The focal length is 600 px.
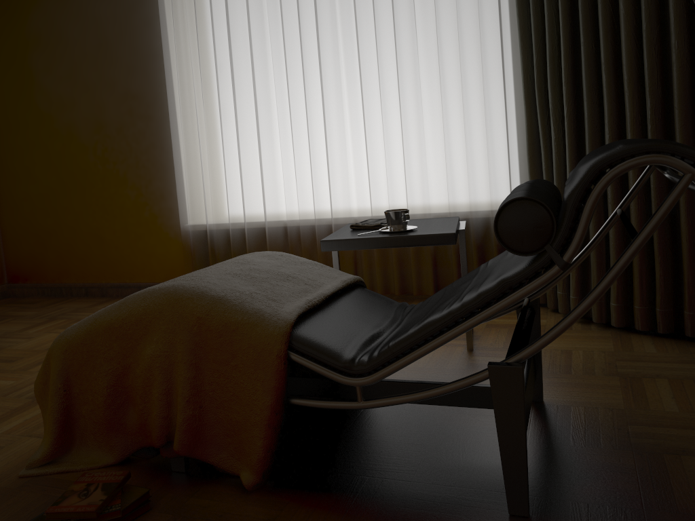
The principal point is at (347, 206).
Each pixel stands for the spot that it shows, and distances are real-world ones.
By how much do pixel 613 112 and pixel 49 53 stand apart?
3.62m

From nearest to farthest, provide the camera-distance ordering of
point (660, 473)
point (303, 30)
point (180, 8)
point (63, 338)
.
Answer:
point (660, 473) < point (63, 338) < point (303, 30) < point (180, 8)

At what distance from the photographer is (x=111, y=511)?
137 cm

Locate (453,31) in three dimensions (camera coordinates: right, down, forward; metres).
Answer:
(0.54, -0.90, 3.09)

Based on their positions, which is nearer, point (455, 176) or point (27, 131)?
point (455, 176)

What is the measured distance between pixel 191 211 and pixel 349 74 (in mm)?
1309

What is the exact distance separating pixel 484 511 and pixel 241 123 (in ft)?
8.74

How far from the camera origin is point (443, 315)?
1.37 meters

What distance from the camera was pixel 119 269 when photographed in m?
4.11

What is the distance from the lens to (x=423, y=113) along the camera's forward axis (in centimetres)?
317

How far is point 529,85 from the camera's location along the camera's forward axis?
2850mm

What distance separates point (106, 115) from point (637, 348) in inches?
135

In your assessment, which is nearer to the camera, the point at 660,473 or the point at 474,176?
the point at 660,473

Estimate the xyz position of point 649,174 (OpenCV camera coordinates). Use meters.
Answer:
(0.85, -0.09, 1.68)

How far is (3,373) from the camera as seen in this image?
2649 millimetres

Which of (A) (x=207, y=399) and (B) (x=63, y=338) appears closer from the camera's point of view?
(A) (x=207, y=399)

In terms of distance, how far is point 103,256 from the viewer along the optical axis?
13.6 ft

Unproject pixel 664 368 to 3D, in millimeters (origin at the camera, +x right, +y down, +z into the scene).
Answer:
(1094, 557, 2067)

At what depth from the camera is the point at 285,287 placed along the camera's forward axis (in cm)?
175

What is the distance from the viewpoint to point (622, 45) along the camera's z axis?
7.73 feet

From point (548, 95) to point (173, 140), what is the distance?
224 centimetres

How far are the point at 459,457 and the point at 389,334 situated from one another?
366mm

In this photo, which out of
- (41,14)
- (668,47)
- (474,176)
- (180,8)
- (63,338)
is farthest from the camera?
(41,14)
